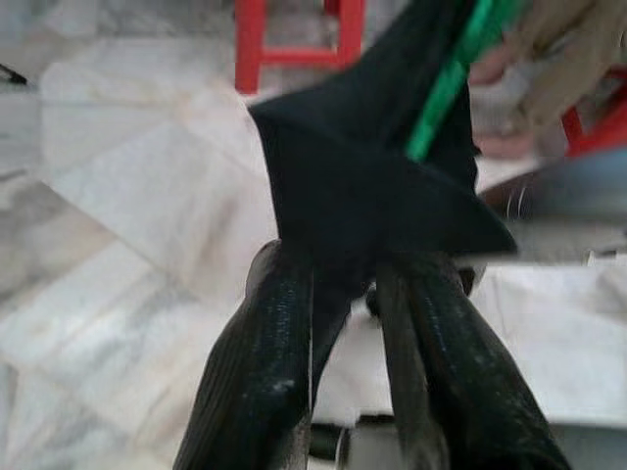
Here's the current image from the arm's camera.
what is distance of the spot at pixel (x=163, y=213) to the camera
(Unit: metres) 0.870 m, roughly.
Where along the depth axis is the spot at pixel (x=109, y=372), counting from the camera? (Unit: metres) The spot at pixel (x=109, y=372) sits about 0.730 m away.
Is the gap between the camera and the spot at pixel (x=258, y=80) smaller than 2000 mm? yes
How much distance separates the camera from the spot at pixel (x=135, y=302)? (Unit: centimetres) 78.7 cm.
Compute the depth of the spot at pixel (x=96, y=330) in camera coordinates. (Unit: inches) Its depth is about 29.7 in.
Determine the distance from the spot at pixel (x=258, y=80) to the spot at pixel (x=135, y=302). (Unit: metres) I'd say 0.616 m.
